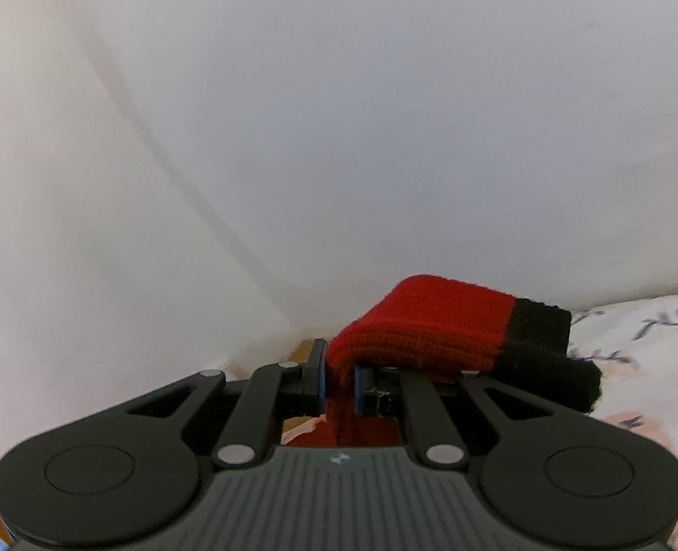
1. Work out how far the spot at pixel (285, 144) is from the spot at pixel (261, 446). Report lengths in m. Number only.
0.409
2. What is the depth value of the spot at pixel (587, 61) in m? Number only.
0.169
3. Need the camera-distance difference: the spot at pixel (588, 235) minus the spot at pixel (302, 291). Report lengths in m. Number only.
-0.382
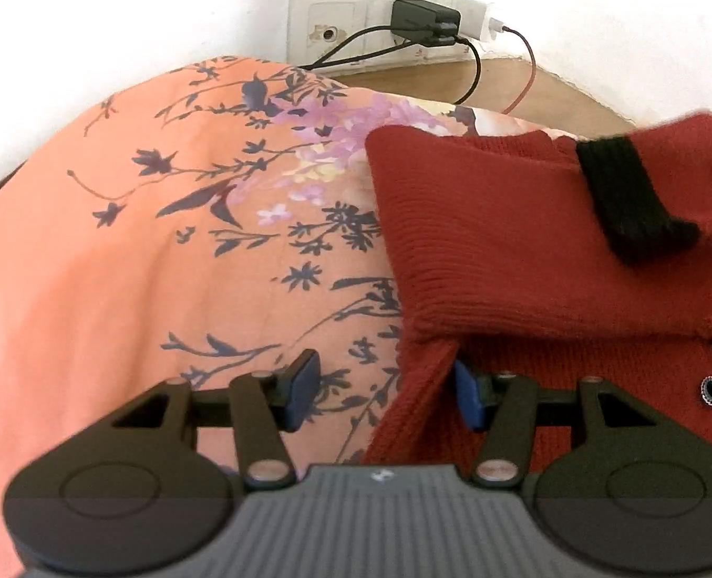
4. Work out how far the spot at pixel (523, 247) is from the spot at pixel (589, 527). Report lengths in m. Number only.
0.152
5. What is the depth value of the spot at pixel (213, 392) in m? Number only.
0.098
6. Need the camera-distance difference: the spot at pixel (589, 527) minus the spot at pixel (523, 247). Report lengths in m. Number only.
-0.133
